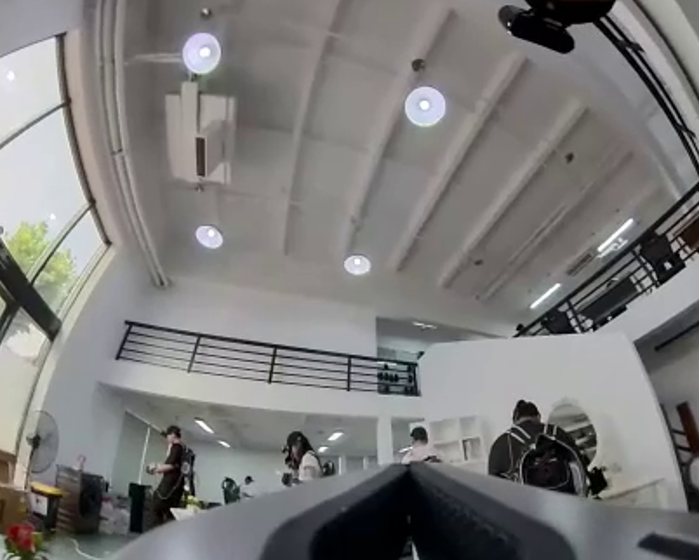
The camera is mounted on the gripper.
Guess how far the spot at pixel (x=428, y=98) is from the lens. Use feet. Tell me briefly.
Depth: 9.9 feet.

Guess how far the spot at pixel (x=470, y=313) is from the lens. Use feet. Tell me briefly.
Depth: 22.1 feet.

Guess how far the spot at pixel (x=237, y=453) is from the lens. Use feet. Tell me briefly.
Depth: 20.7 feet.

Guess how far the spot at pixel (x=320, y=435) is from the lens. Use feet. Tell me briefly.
Depth: 17.4 feet.

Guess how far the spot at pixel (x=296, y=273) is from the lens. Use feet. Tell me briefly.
Depth: 20.4 feet.

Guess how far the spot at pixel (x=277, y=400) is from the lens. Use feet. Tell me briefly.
Depth: 13.6 feet.

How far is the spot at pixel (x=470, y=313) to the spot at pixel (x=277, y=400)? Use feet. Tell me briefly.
About 17.8 feet apart.

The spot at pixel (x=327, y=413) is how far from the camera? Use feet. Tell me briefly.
Approximately 13.7 feet.

